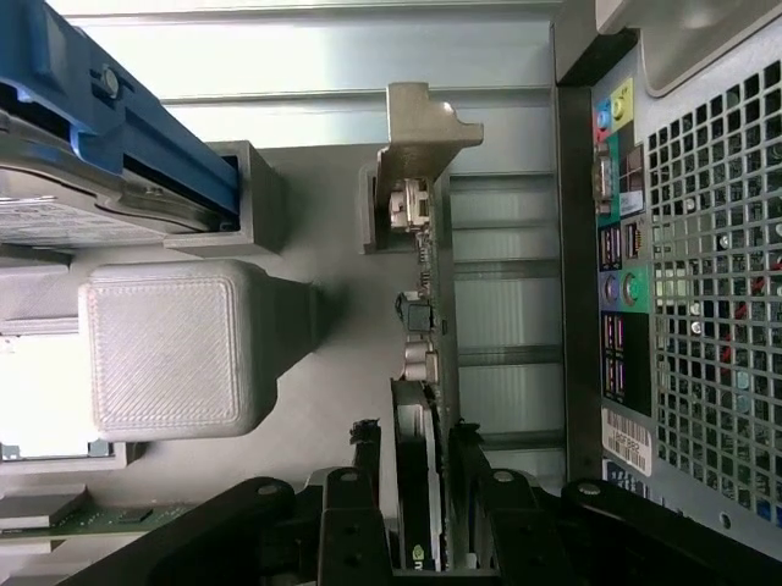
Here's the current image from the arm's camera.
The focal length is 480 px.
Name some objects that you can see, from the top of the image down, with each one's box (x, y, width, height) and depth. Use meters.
- gray plastic box: [79, 260, 236, 181], 0.076 m
- green circuit board: [0, 504, 193, 40], 0.204 m

